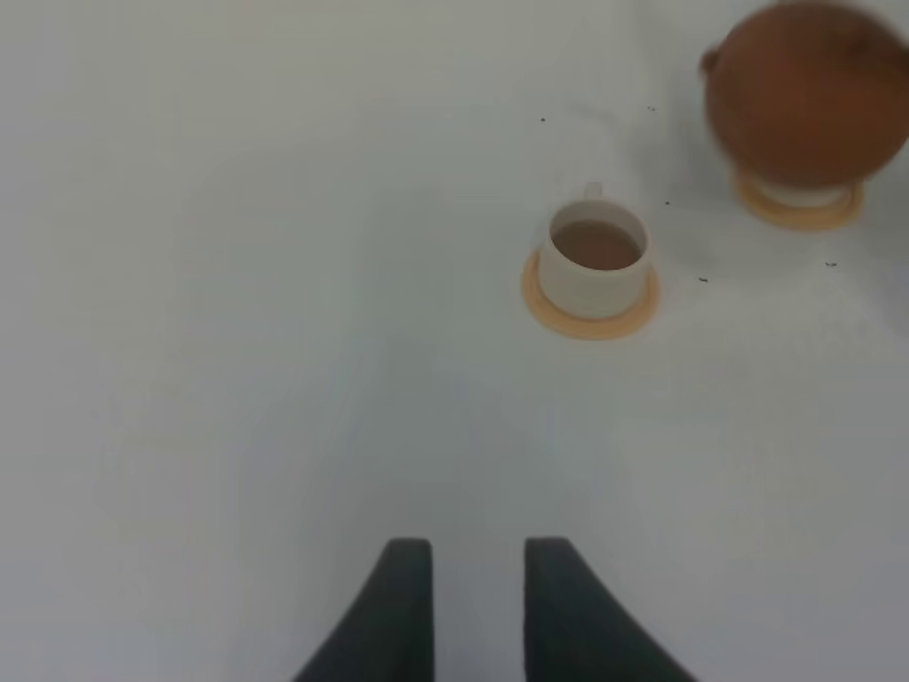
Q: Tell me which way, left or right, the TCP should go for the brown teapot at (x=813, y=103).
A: right
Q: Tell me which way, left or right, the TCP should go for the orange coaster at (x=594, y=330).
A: right
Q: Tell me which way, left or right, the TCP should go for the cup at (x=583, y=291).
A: right
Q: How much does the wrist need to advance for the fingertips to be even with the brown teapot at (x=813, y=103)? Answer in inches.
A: 10.5 in
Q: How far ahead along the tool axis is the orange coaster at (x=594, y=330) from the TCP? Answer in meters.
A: 0.260 m
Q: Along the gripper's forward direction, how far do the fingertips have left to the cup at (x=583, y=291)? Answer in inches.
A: 10.0 in
